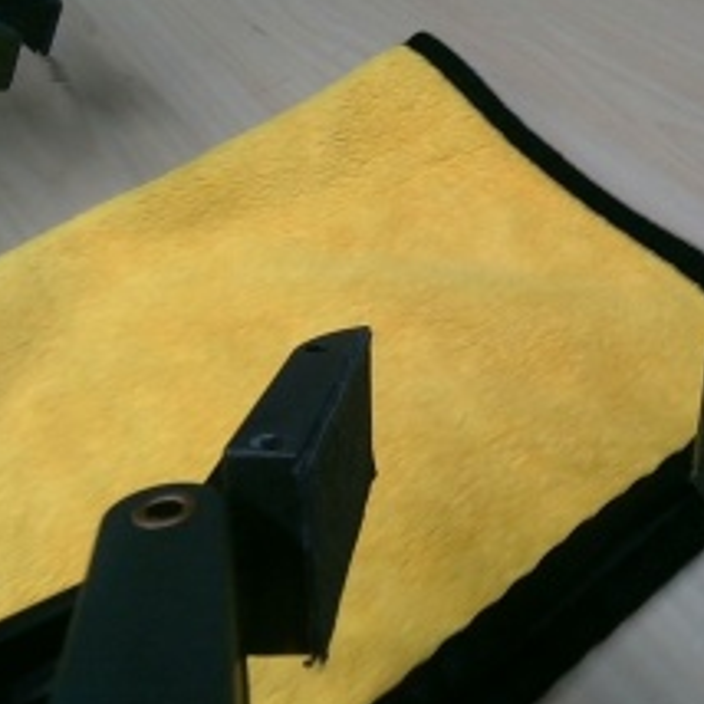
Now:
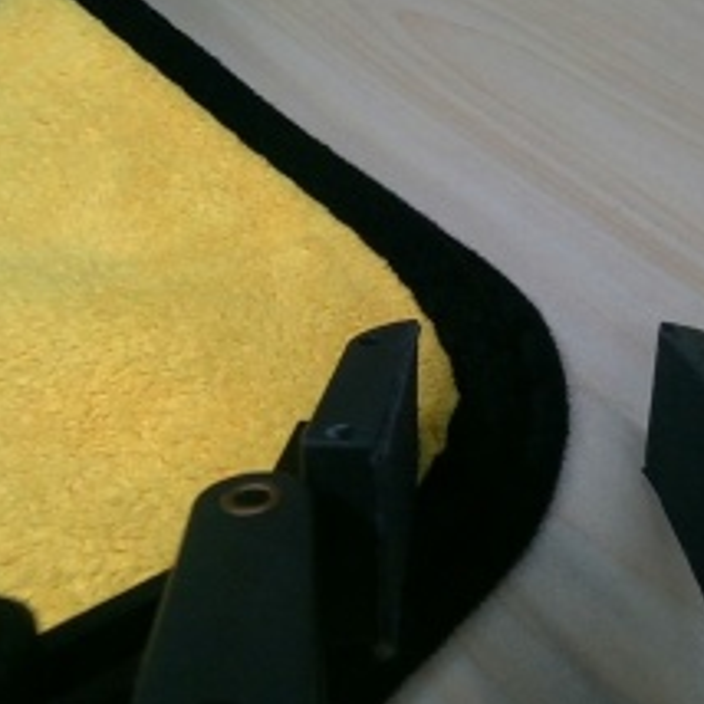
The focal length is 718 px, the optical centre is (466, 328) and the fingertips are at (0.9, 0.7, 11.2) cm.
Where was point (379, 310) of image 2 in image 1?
[699, 311]
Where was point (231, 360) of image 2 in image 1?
[612, 333]
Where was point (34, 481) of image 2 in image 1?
[505, 395]
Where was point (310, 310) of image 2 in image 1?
[655, 308]
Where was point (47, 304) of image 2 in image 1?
[493, 297]
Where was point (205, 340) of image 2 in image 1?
[593, 322]
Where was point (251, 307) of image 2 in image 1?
[616, 304]
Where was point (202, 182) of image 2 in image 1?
[565, 230]
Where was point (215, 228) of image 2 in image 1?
[580, 259]
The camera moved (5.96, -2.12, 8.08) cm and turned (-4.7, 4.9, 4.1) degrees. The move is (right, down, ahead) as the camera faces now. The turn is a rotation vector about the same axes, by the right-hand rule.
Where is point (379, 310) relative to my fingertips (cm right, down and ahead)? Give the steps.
Match in image 1: (699, 311)
Lens distortion: small
Without the rotation = (699, 311) rotated by (4.7, -4.9, -4.1) degrees = (630, 239)
Shift in x = 630 - 379 = 251 px
Pixels from centre = 630 - 466 = 164 px
Depth = (focal length * move right - pixels from centre * move ahead) / shift = (718 * 5.96 - 164 * 8.08) / 251 = (4279.28 - 1325.12) / 251 = 2954.16 / 251 = 11.8 cm
Right of the camera = (x - centre x) * depth / focal length = (379 - 466) * 11.8 / 718 = -1.4 cm
Down from the camera = (y - centre y) * depth / focal length = (310 - 328) * 11.8 / 718 = -0.3 cm
Offset = (right, down, depth) - fingertips = (-1.4, -0.3, 11.8) - (0.9, 0.7, 11.2) = (-2.3, -1.0, 0.6) cm
If I closed now, would that point be between the fingertips? maybe
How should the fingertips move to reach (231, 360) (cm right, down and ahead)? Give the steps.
Match in image 1: (612, 333)
Lens distortion: small
Without the rotation = (612, 333) rotated by (4.7, -4.9, -4.1) degrees = (547, 266)
Shift in x = 547 - 231 = 316 px
Pixels from centre = 547 - 466 = 81 px
Depth = (focal length * move right - pixels from centre * move ahead) / shift = (718 * 5.96 - 81 * 8.08) / 316 = (4279.28 - 654.48) / 316 = 3624.8 / 316 = 11.5 cm
Right of the camera = (x - centre x) * depth / focal length = (231 - 466) * 11.5 / 718 = -3.8 cm
Down from the camera = (y - centre y) * depth / focal length = (360 - 328) * 11.5 / 718 = 0.5 cm
Offset = (right, down, depth) - fingertips = (-3.8, 0.5, 11.5) - (0.9, 0.7, 11.2) = (-4.7, -0.2, 0.3) cm
If I closed now, would that point be between the fingertips? maybe
